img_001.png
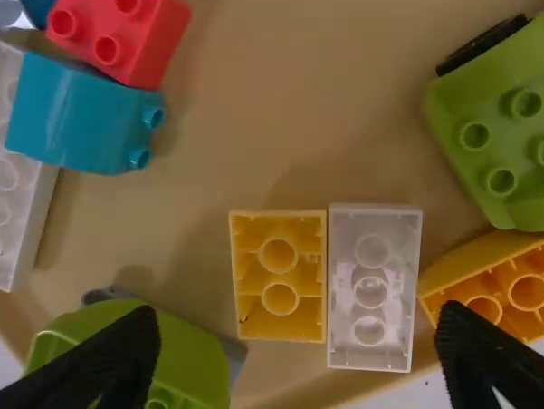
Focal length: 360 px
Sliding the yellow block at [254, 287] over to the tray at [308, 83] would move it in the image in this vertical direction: up.
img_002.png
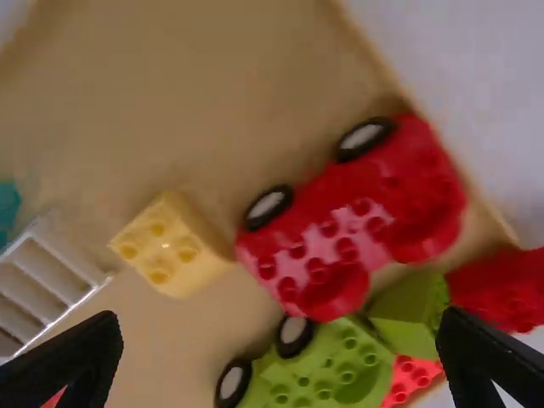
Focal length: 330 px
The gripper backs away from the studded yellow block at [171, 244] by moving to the right.
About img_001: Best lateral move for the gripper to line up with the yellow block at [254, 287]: left.
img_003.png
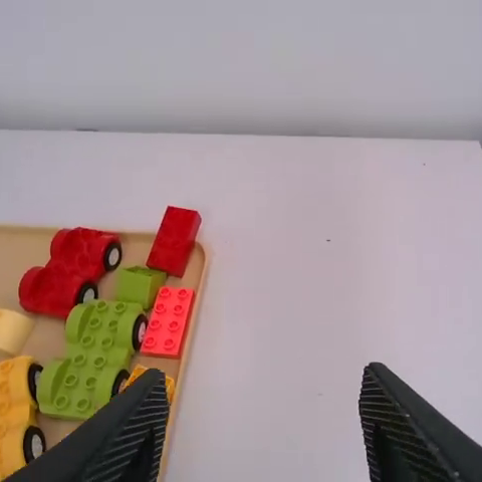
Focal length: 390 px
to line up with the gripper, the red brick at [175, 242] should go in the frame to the right.
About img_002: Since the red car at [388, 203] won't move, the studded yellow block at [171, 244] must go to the right in the image to meet it.
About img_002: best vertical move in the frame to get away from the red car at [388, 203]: down
